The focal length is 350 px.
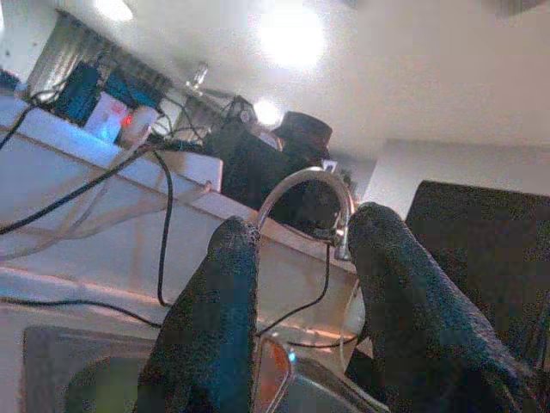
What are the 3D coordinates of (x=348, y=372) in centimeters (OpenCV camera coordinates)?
(13.9, 33.2, 71.4)

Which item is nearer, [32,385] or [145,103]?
[32,385]

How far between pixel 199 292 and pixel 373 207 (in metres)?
0.05

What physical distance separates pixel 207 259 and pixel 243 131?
653 mm

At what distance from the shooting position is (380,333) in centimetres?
7.5

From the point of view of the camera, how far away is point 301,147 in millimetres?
821

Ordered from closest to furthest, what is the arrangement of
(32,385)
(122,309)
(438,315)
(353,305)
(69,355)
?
(438,315) → (32,385) → (69,355) → (122,309) → (353,305)

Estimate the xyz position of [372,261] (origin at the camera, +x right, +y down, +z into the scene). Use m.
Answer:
(0.022, 0.012, 0.083)

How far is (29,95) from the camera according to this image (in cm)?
39.0

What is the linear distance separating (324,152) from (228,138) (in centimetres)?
25.4

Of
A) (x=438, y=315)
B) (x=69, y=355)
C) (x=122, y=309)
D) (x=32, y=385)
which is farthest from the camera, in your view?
(x=122, y=309)

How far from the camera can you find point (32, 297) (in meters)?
0.44

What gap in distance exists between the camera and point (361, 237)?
0.306ft

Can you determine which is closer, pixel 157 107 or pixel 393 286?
pixel 393 286

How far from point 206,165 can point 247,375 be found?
1.574 ft

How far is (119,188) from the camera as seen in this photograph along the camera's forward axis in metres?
0.48

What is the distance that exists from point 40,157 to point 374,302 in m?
0.46

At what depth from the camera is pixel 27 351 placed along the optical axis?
36.6cm

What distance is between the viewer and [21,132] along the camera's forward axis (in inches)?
15.54

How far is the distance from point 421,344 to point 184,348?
42 mm

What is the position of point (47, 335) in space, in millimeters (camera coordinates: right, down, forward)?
(-273, 145, 406)

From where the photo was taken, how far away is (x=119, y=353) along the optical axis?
44.4 cm

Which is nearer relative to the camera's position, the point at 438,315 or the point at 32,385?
the point at 438,315
